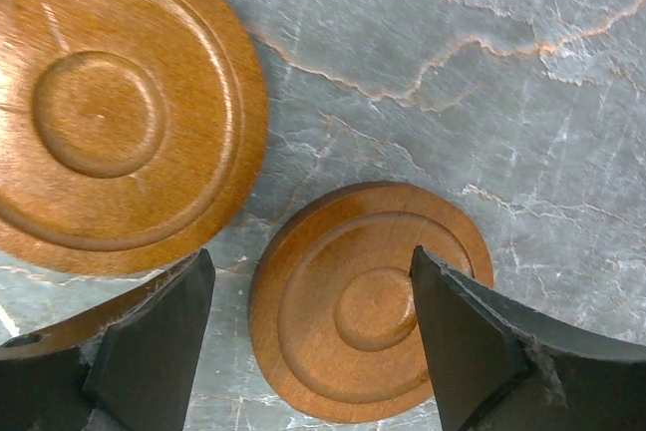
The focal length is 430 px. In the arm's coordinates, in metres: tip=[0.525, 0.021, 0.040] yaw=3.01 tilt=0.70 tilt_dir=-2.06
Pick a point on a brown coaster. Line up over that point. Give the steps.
Brown coaster: pixel (334, 323)
Spot straight below the gripper: (298, 243)
Offset right in the picture ≈ 0.016 m
Offset up in the picture ≈ -0.037 m
Picture right, in the arm's axes = (cos(yaw), sin(yaw)) = (cos(3.01), sin(3.01)) = (-0.991, 0.131)
Picture up, in the arm's axes = (-sin(yaw), cos(yaw)) = (-0.131, -0.991)
Move = offset right · picture right + offset up · picture up = 0.016 · (-0.991, 0.131) + (-0.037) · (-0.131, -0.991) = (-0.011, 0.039) m
Target = tip + move = (0.525, 0.021) + (-0.011, 0.039) = (0.514, 0.060) m
Distance to move = √((-0.011)² + 0.039²) = 0.041 m
Lined up to begin with (within 0.02 m)? 0.041 ≥ 0.02, so no
